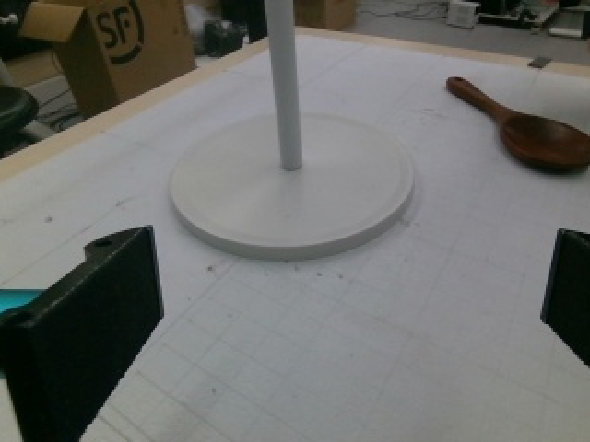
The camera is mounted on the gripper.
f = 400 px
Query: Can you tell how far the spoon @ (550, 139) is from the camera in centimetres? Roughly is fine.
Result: Its depth is about 37 cm.
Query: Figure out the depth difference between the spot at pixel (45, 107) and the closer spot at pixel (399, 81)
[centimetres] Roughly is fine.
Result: About 157 cm.
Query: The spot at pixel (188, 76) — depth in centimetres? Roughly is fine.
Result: Depth: 57 cm.
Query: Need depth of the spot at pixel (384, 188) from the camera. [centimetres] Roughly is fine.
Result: I'd estimate 32 cm.
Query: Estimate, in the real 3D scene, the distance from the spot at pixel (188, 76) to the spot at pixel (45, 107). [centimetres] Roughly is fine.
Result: roughly 193 cm
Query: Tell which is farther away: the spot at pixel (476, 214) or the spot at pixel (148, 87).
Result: The spot at pixel (148, 87) is deeper.
